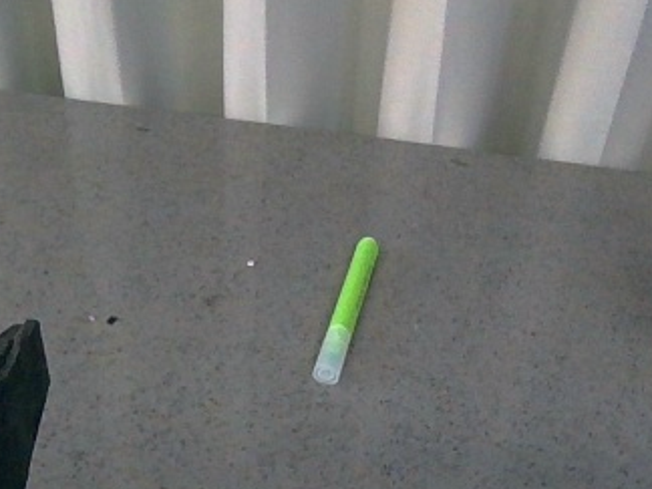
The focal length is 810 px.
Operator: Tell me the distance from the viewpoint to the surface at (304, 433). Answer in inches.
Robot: 17.1 in, roughly.
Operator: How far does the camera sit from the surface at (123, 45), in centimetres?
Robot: It's roughly 69.7 cm from the lens.
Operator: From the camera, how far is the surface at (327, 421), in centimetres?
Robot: About 44.2 cm.
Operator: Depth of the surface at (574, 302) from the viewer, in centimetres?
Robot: Maybe 54.2 cm.
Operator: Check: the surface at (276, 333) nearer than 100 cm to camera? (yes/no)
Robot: yes
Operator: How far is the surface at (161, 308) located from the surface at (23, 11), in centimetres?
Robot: It's about 38.2 cm.
